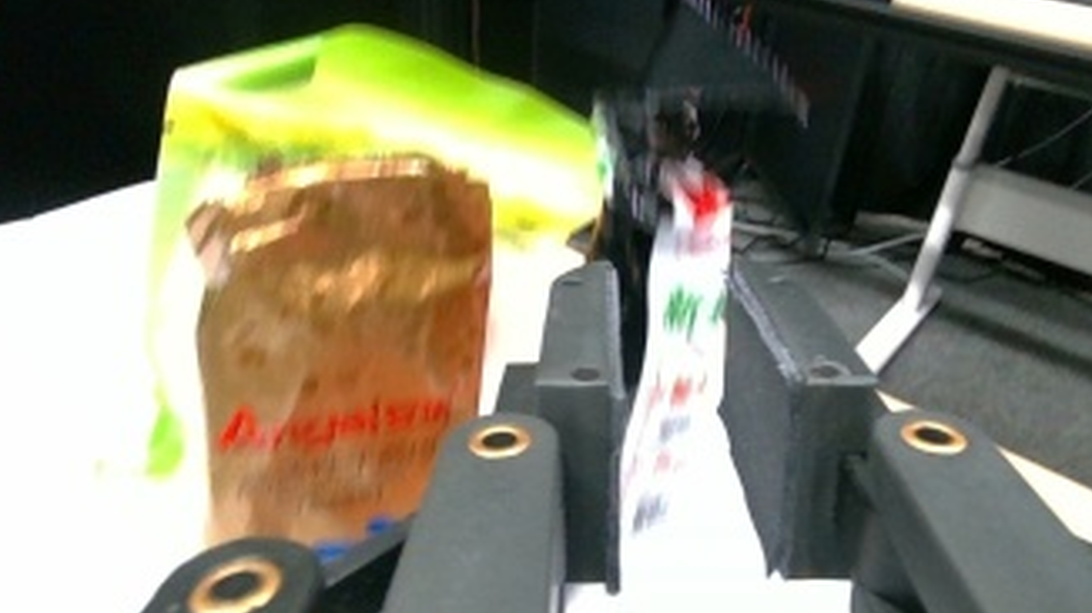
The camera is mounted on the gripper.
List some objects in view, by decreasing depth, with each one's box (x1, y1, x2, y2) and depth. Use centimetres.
green plastic bag: [144, 27, 603, 476]; 20.8 cm
brown snack bag: [188, 157, 492, 543]; 20.0 cm

